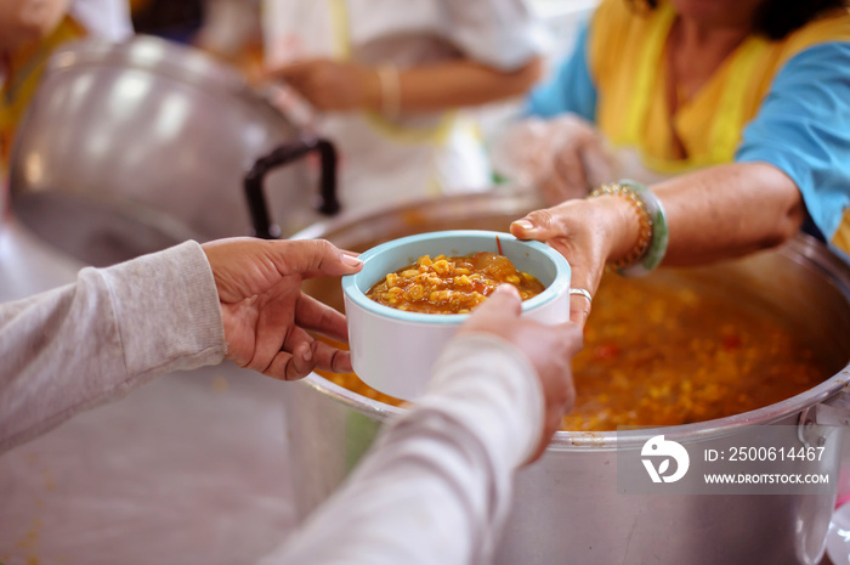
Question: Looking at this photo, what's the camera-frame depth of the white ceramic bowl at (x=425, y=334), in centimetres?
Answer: around 55.9 centimetres

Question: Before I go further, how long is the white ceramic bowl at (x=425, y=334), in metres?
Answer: around 0.145 metres

